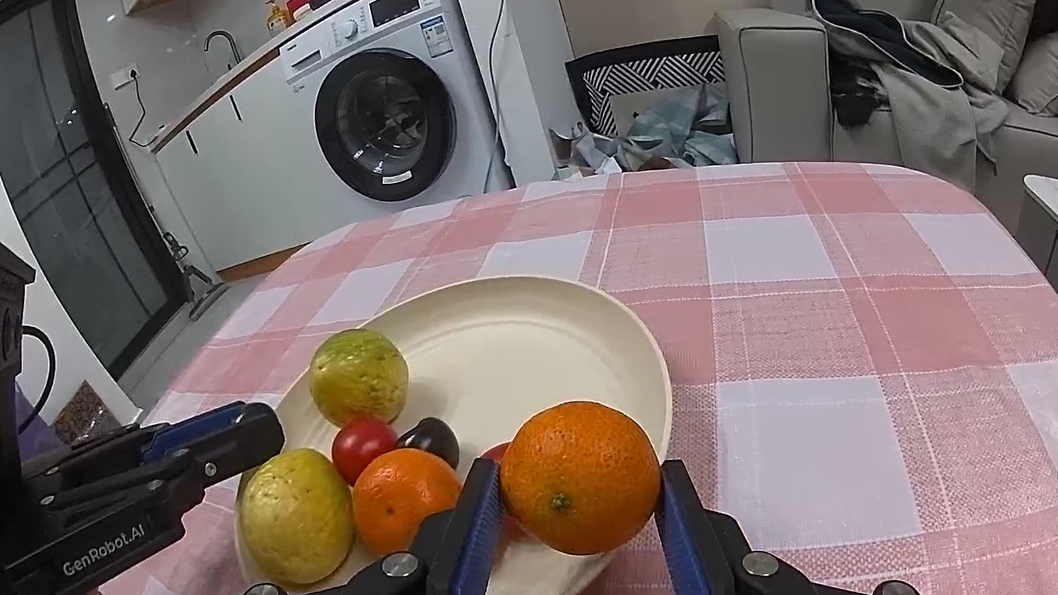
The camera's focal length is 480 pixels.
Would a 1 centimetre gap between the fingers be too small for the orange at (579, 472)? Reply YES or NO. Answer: YES.
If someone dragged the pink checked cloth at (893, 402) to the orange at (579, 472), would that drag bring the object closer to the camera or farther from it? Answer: Closer.
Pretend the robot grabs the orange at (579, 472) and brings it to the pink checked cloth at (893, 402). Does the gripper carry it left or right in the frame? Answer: Right.
